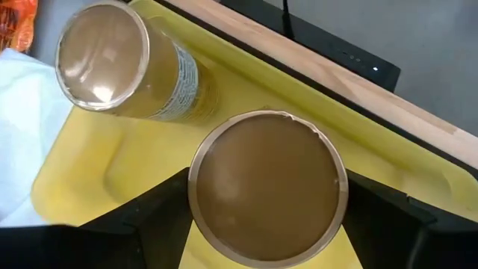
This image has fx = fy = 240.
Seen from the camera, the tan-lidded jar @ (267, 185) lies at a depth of 9.1 cm.
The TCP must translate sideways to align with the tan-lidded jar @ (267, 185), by 0.2 cm to the left.
